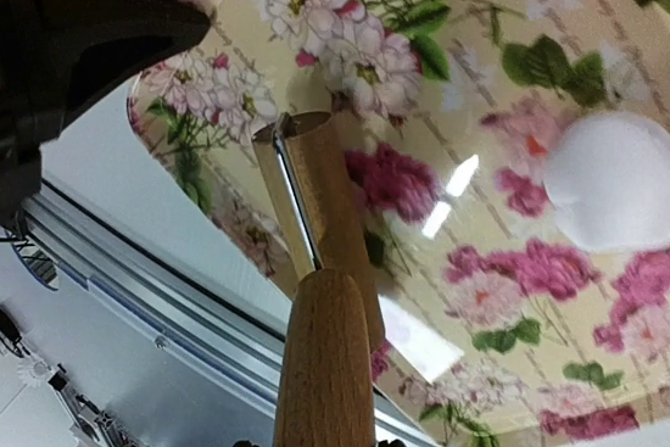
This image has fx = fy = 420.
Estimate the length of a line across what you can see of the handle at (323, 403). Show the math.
Physical size: about 2.3 cm
Edges: (278, 403), (372, 403)
Apparent size = 372 - 278 = 94 px
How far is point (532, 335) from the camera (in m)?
0.18
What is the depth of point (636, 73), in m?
0.10
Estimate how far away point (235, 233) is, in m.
0.22
